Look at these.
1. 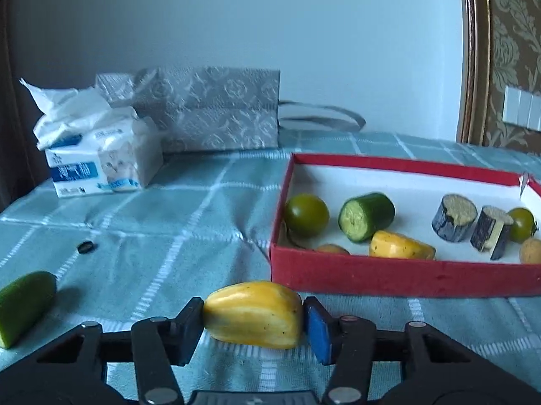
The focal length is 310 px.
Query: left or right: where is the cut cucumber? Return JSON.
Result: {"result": "left"}
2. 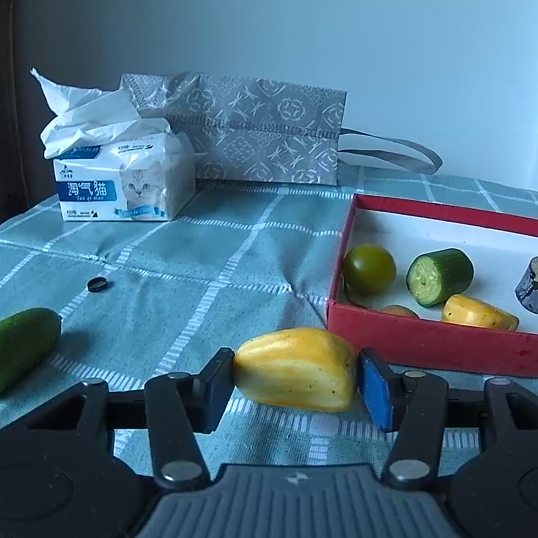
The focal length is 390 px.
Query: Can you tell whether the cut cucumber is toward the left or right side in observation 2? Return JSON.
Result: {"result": "right"}
